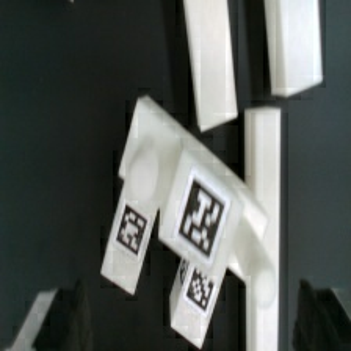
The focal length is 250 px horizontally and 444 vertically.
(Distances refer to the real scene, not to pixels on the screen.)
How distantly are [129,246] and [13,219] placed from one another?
4.66 inches

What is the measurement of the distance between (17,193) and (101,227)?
0.078 meters

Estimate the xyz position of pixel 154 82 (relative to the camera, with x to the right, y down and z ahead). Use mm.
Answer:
(-22, -47, 227)

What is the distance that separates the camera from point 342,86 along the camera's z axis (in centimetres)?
23.4

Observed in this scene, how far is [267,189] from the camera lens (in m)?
0.211

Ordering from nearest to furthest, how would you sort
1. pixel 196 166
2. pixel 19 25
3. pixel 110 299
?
pixel 196 166 → pixel 19 25 → pixel 110 299

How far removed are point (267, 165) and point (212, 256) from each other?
92mm

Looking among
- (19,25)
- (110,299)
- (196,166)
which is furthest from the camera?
(110,299)

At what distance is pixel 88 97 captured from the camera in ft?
0.742

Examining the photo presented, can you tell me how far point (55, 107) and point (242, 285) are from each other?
204mm

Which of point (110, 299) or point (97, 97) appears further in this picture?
point (110, 299)

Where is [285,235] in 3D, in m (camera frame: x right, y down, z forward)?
(0.108, 0.036, 0.249)

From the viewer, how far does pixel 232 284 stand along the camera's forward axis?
252mm

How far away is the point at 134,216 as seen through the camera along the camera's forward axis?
208mm

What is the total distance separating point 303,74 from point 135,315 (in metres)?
0.199

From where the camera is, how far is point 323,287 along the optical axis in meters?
0.256

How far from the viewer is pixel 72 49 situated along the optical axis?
8.71 inches

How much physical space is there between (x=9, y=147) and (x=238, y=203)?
21.0 centimetres

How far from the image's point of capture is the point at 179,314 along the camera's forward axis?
220 mm

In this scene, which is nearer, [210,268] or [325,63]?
[210,268]

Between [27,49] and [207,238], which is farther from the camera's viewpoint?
[27,49]

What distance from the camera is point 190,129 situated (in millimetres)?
232

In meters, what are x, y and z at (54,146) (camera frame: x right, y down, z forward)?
(-0.115, -0.014, 0.230)
